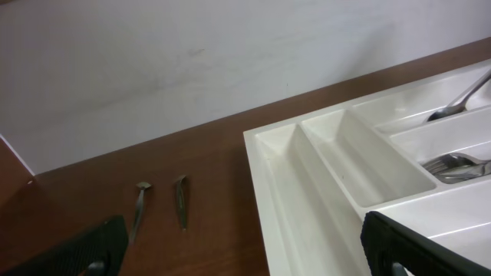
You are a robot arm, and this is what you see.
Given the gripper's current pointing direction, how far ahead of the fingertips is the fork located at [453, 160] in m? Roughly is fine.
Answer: 0.19 meters
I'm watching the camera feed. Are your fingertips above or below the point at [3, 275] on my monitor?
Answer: above
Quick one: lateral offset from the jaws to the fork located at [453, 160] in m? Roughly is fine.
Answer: 0.25 meters to the right
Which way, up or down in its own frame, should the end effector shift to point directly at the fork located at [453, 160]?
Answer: down
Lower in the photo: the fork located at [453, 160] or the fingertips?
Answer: the fingertips
